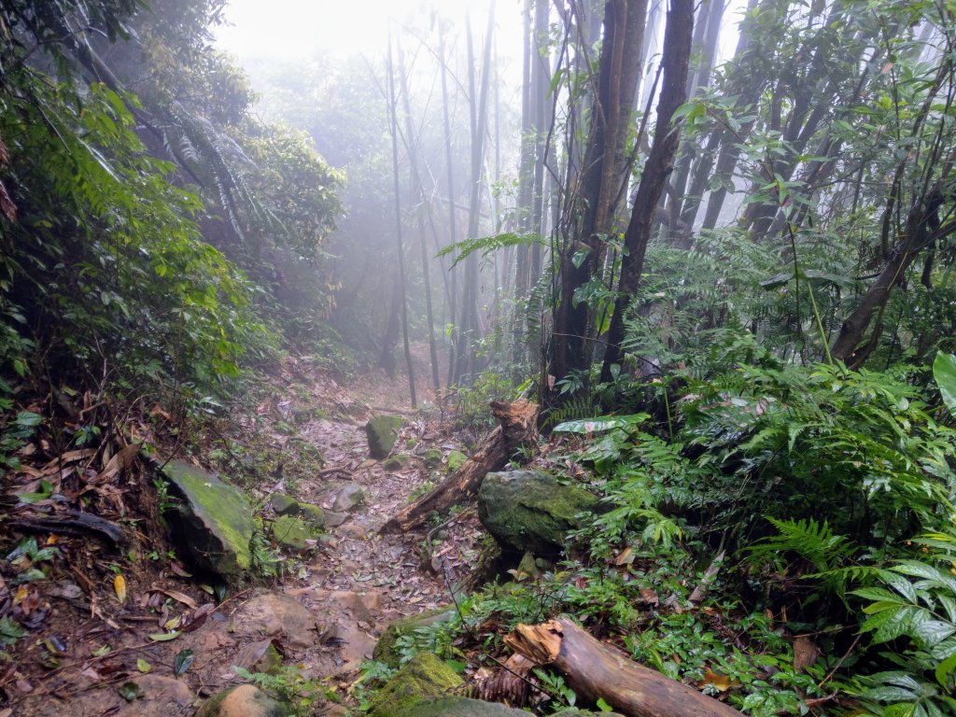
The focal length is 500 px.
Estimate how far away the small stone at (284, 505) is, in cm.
519.9
